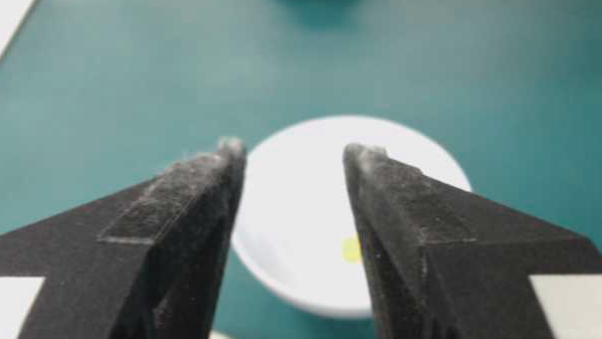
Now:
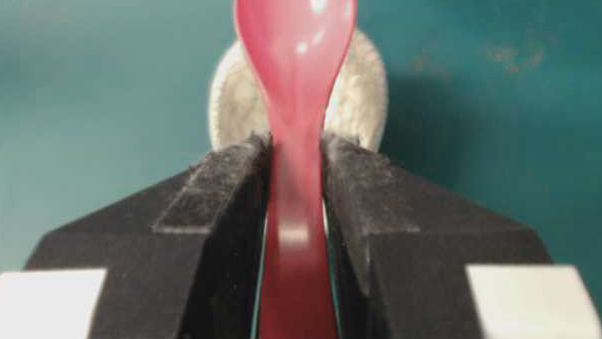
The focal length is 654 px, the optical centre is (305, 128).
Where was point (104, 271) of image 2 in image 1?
on the gripper
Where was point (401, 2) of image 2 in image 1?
[277, 318]
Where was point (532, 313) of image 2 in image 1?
on the gripper
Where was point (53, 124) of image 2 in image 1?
out of view
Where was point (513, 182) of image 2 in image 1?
out of view
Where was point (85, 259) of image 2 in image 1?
on the gripper
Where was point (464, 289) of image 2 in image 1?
on the gripper
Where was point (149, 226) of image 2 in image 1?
on the gripper
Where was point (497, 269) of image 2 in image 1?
on the gripper
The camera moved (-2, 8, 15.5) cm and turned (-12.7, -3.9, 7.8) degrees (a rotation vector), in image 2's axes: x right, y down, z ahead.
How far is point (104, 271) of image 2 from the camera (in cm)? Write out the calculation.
In image 1: it moves with the camera, so can't triangulate
Estimated depth ~ 8.0 cm
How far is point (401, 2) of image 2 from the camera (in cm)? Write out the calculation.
In image 1: (277, 318)
Lens distortion: small
Without the rotation = (277, 318) rotated by (12.7, 3.9, -7.8) degrees = (337, 167)
Shift in y = 167 - 2 = 165 px
Pixels from centre = 167 - 128 = 39 px
Depth = (focal length * move down - pixels from centre * move ahead) / shift = (654 * 8 - 39 * 15.5) / 165 = (5232 - 604.5) / 165 = 4627.5 / 165 = 28.0 cm
